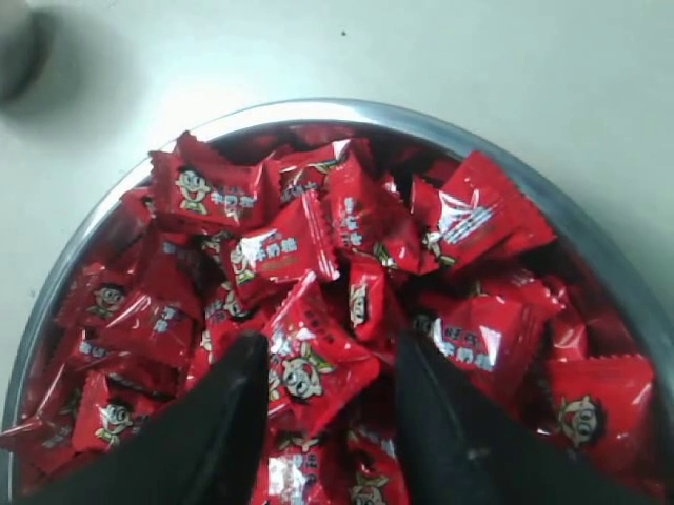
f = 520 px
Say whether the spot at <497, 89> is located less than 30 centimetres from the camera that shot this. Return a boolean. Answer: true
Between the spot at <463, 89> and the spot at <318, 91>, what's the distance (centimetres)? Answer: 5.9 centimetres
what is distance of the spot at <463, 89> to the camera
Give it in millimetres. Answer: 185 millimetres
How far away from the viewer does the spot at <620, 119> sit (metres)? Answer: 0.162 metres
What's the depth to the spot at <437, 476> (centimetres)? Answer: 8.3 centimetres
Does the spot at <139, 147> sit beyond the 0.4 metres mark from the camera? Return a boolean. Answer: false
